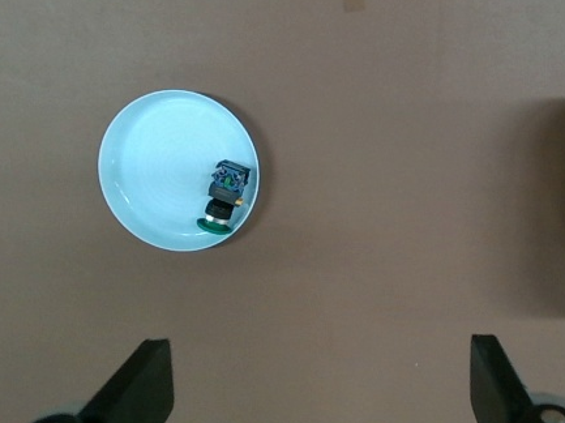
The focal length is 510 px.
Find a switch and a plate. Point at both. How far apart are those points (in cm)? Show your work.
Switch: pixel (226, 195), depth ≈ 55.6 cm
Plate: pixel (149, 162), depth ≈ 58.6 cm
Difference in the image plane ≈ 10.4 cm
Depth difference = 58.6 − 55.6 = 3.0 cm
Straight-line distance = √(difference in the image plane² + depth difference²) = √(10.4² + 3.0²) = 10.8 cm
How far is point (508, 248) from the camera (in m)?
0.58
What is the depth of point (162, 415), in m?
0.14
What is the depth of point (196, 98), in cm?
56.4
